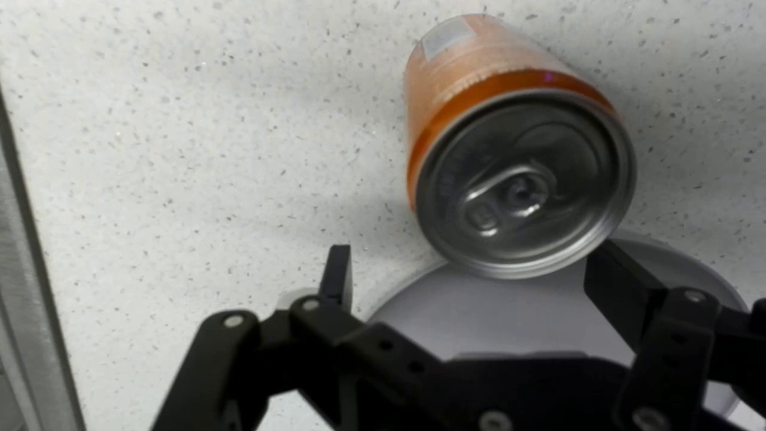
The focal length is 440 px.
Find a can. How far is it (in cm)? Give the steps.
Location: (522, 160)
Edge pixels: (409, 149), (629, 142)
Size in pixels = √((629 − 409)² + (149 − 142)²) = 220 px
True size ≈ 5.2 cm
Distance = focal length × true size ÷ size in pixels = 440 × 5.2 ÷ 220 = 10.4 cm
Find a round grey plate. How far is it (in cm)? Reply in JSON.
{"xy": [464, 313], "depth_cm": 26.8}
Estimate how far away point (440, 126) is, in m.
0.102
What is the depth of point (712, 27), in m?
0.183
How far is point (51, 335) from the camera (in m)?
0.284
